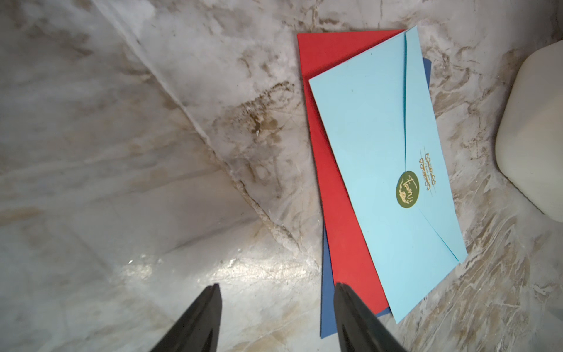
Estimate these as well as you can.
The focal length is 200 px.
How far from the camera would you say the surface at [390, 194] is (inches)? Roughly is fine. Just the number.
7

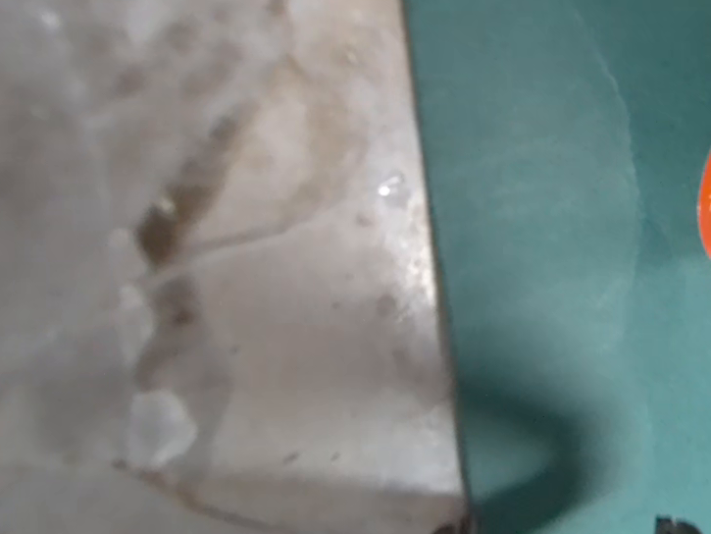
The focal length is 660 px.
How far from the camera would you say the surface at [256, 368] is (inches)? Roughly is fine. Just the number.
3

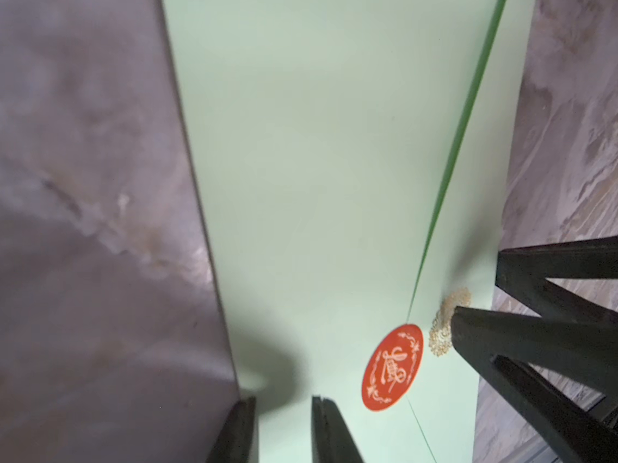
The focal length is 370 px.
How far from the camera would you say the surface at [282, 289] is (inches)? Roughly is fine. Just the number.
4

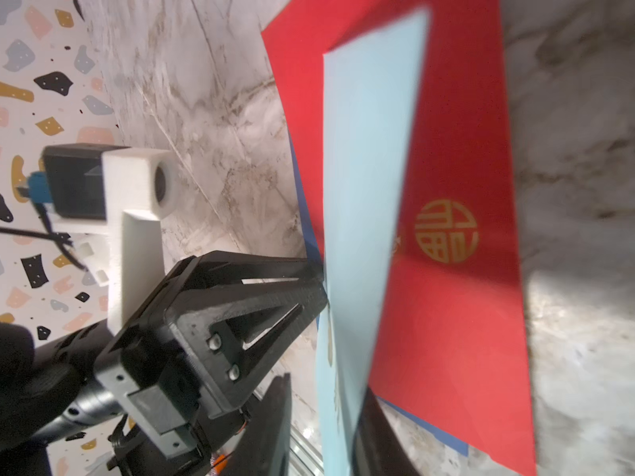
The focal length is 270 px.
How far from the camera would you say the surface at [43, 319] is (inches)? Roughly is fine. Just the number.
19

